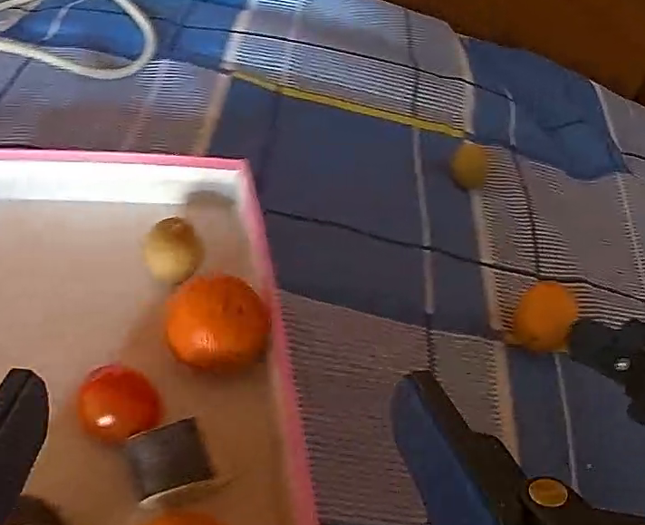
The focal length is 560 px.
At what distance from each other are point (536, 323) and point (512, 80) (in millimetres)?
245

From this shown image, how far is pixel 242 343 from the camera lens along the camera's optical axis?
204mm

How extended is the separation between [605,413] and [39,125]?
35.3 centimetres

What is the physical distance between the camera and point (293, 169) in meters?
0.314

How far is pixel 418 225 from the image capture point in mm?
313

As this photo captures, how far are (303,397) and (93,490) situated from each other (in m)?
0.093

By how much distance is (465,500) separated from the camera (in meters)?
0.085

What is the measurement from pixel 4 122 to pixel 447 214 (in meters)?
0.267

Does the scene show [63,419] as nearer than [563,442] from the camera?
Yes

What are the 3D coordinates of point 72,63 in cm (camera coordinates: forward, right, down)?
(29.8, -14.9, -12.1)

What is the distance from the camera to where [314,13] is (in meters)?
0.424

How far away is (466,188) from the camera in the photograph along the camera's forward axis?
34.8 cm

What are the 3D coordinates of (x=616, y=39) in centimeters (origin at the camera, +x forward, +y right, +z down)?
(47.1, 30.5, -21.1)

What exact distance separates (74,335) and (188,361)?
52 millimetres

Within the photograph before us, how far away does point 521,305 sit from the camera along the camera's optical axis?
27.7 cm

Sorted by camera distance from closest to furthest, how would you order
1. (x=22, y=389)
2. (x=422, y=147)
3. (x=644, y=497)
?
(x=22, y=389) → (x=644, y=497) → (x=422, y=147)

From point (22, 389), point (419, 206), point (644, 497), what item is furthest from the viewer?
point (419, 206)

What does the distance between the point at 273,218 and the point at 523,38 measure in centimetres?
34.8

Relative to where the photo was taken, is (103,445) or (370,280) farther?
(370,280)

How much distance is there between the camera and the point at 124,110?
304 millimetres

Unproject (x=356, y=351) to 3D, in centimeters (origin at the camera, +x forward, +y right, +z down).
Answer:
(24.9, 1.6, 4.0)

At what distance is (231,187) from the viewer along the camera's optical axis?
0.862 feet

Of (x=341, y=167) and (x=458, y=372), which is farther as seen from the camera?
(x=341, y=167)
